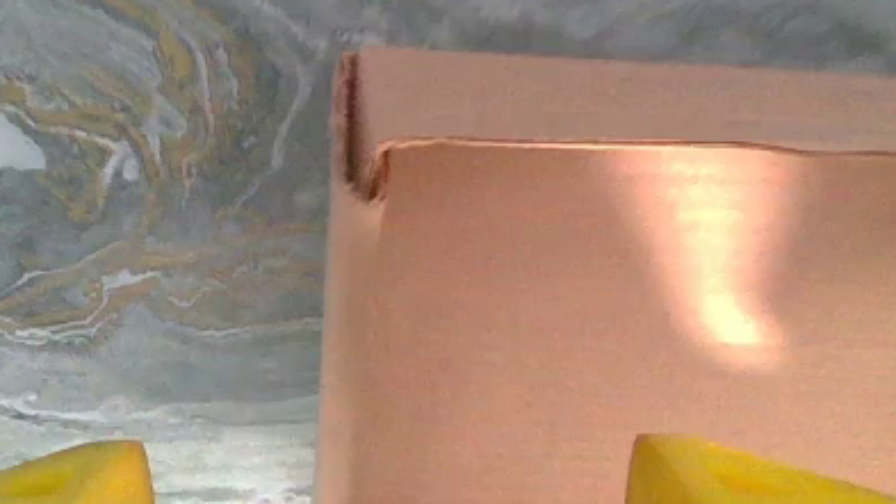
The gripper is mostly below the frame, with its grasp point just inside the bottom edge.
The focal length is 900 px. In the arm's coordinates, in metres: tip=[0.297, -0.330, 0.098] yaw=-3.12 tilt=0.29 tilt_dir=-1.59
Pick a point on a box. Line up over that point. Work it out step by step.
Box: at (824, 274)
Going straight down, the gripper lands at: (379, 288)
Error right in the picture ≈ 0.081 m
Error up in the picture ≈ 0.000 m
Picture right, in the arm's axes = (cos(yaw), sin(yaw)) = (cos(-3.12), sin(-3.12)) = (-1.000, -0.022)
Picture up, in the arm's axes = (-sin(yaw), cos(yaw)) = (0.022, -1.000)
Move = error right × picture right + error up × picture up = 0.081 × (-1.000, -0.022) + 0.000 × (0.022, -1.000) = (-0.081, -0.002) m
Target = tip + move = (0.297, -0.330) + (-0.081, -0.002) = (0.216, -0.332) m
Length of the move = √((-0.081)² + (-0.002)²) = 0.081 m
Lined up before the move (within 0.02 m)? 0.081 ≥ 0.02, so no
